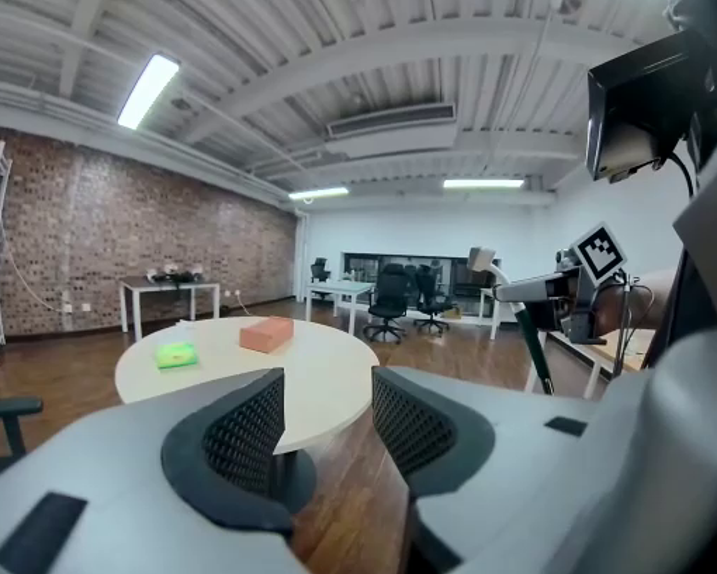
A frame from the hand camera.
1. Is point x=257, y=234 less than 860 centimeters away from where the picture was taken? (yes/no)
Yes.
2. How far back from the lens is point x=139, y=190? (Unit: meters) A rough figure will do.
1.71 meters.
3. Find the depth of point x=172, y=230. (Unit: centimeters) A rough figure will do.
230 centimeters.
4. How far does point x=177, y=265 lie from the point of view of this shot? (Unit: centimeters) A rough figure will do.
249 centimeters.
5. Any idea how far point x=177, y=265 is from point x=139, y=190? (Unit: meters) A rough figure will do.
1.22 meters.
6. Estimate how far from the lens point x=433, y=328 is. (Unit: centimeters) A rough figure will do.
381 centimeters.
